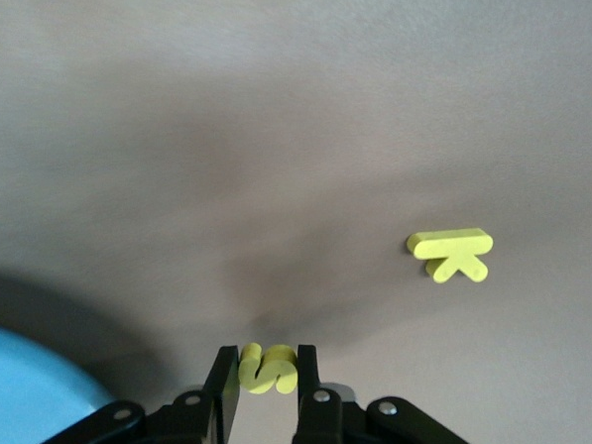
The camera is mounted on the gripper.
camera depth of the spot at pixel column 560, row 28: 5.3 in
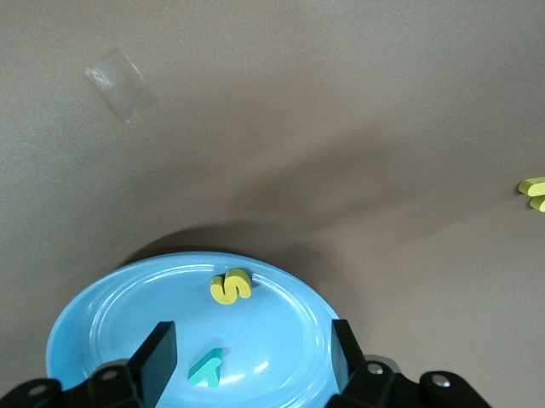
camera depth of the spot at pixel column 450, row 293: 9.2 in
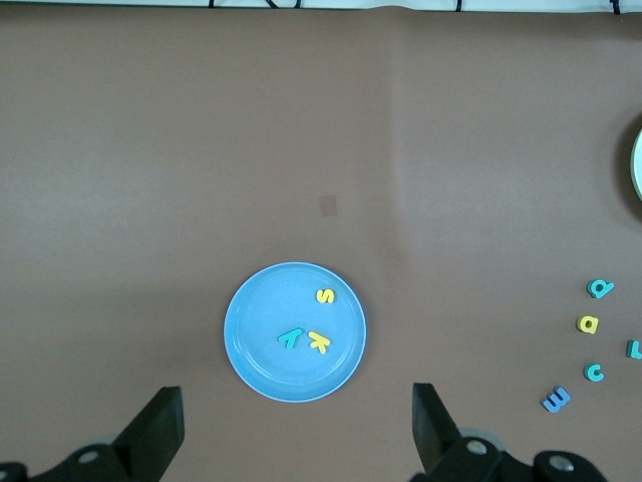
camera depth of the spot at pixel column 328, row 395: 22.4 in
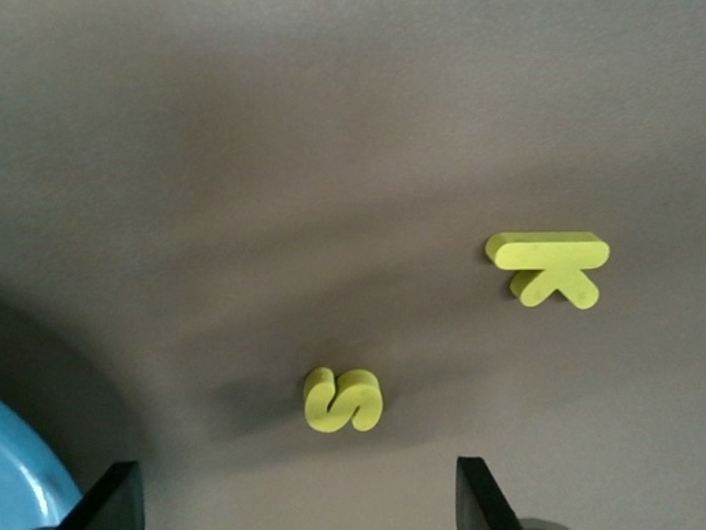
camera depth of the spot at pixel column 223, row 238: 5.7 in
